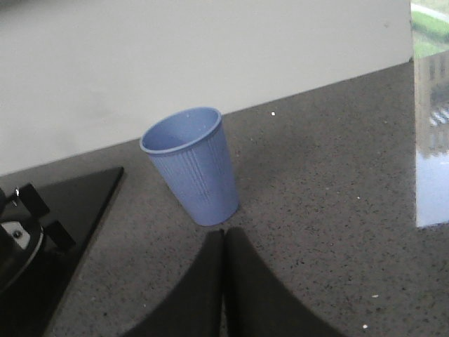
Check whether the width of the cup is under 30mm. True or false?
False
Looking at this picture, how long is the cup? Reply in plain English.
In real life, the cup is about 119mm long.
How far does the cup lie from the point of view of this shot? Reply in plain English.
Looking through the camera, the cup is about 291mm away.
